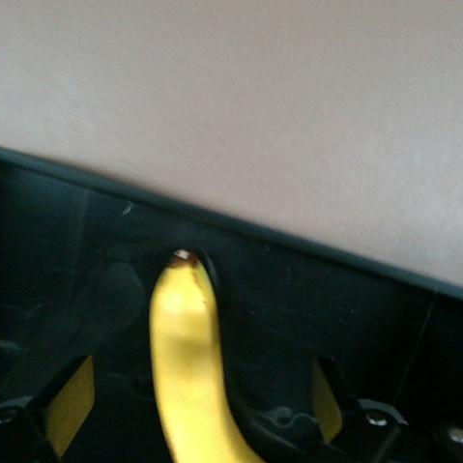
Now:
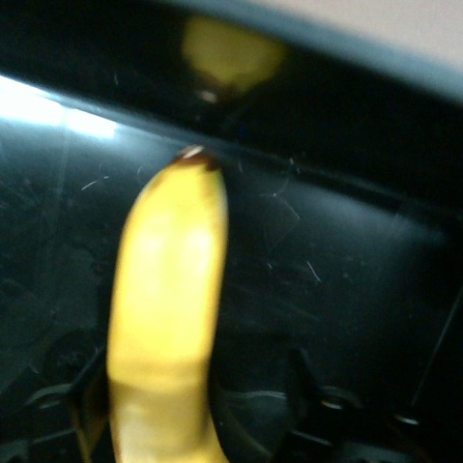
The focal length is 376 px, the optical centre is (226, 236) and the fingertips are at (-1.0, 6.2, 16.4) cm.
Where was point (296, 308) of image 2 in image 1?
[306, 342]
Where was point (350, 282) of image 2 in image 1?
[344, 324]
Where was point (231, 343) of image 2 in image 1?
[259, 367]
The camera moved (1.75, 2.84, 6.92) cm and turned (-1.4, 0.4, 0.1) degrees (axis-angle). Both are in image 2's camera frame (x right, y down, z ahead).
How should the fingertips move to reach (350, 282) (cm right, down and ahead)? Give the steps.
Same point in image 1: (344, 324)
Lens distortion: small
With the camera's turn undone = (344, 324) rotated by (1.4, -0.4, -0.1) degrees = (341, 314)
Disparity in y = 314 - 282 = 32 px
Pixels from centre = 314 - 236 = 78 px
Depth = (focal length * move down - pixels from centre * move ahead) / disparity = (376 * 2.84 - 78 * 6.92) / 32 = (1067.84 - 539.76) / 32 = 528.08 / 32 = 16.5 cm
Right of the camera = (x - centre x) * depth / focal length = (350 - 226) * 16.5 / 376 = 5.4 cm
Down from the camera = (y - centre y) * depth / focal length = (282 - 236) * 16.5 / 376 = 2.0 cm
Offset = (right, down, depth) - fingertips = (5.4, 2.0, 16.5) - (-1.0, 6.2, 16.4) = (6.4, -4.2, 0.1) cm
Would closing now pinch that exact spot? no
